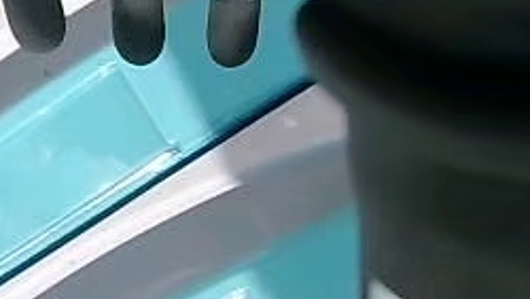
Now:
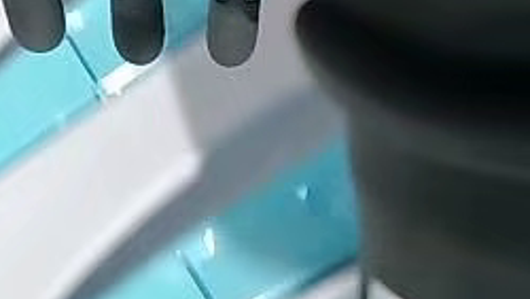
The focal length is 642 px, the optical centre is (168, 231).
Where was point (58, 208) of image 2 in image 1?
out of view
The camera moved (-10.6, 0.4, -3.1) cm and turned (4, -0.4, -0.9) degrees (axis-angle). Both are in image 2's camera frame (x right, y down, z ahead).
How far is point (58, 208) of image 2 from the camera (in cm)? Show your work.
Match in image 1: out of view, so can't triangulate
Estimated depth ≈ 26.6 cm
